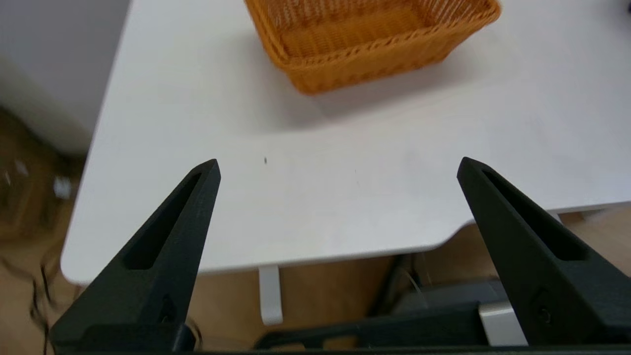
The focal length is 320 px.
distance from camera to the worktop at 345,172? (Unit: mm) About 378 millimetres
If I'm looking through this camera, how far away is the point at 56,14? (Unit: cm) About 61.4 centimetres
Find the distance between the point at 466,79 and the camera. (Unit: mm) About 449 millimetres
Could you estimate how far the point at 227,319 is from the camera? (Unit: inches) About 35.0 inches
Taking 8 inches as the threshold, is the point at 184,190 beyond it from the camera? Nope
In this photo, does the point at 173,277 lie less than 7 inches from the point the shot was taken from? Yep
